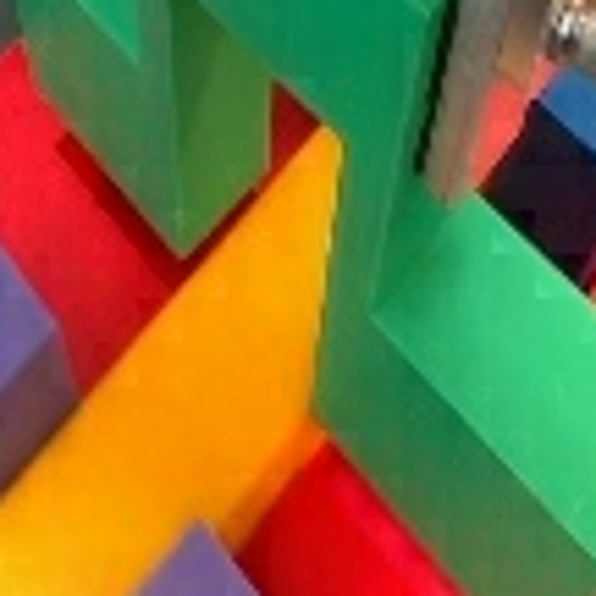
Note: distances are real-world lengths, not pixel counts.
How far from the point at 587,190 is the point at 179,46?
0.099 m

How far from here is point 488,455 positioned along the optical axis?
15.2 centimetres

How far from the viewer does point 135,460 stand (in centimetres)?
18.8

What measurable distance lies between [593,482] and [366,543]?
7.8 cm

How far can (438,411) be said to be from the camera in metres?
0.157

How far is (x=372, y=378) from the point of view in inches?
6.66

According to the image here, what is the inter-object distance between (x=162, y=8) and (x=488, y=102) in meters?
0.070

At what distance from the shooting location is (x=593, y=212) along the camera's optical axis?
20.6 cm

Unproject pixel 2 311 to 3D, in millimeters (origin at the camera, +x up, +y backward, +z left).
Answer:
(-2, -170, 59)

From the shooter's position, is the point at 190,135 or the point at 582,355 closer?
the point at 582,355

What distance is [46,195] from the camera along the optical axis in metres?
0.245

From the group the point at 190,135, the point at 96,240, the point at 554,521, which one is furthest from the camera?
the point at 96,240

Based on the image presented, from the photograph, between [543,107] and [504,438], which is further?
[543,107]

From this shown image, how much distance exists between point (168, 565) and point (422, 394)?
0.050 meters

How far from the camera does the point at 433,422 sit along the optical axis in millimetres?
160

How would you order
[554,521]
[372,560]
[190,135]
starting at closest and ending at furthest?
[554,521]
[190,135]
[372,560]

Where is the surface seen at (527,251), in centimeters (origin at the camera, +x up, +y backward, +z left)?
(0.7, -16.7, -4.4)

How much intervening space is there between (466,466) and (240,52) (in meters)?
0.079

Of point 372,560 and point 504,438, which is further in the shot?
point 372,560

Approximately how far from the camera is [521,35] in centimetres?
10.8

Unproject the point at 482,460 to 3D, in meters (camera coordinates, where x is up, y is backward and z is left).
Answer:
(-0.021, -0.154, -0.032)

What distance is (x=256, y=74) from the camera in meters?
0.193

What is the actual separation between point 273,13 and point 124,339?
11.2 centimetres
